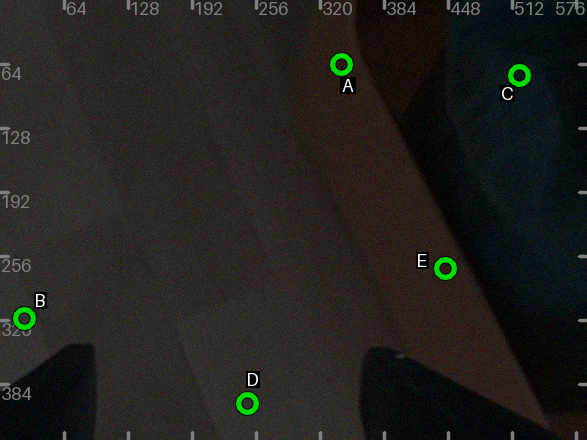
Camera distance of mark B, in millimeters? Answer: About 239mm
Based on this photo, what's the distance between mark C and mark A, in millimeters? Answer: About 77mm
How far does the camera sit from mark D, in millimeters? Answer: About 258mm
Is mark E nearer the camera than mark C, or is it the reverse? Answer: Mark C
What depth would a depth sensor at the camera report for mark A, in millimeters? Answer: About 246mm
